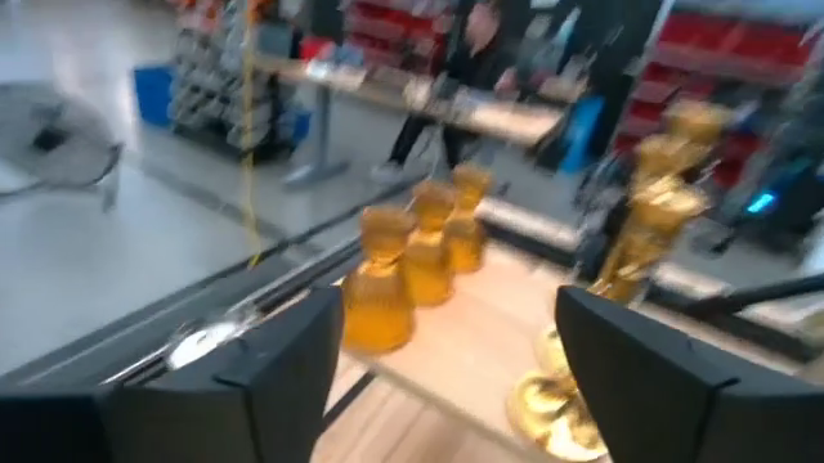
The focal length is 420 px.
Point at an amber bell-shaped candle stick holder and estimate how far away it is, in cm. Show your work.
Pixel: (379, 328)
Opposite edges: (378, 207), (378, 353)
Apparent size = 353 - 207 = 146 px
Physical size ≈ 10.1 cm
Distance = focal length * physical size / apparent size = 420 * 10.1 / 146 = 29.1 cm
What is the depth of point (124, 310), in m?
1.60
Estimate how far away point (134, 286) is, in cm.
172.7
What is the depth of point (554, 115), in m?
3.01
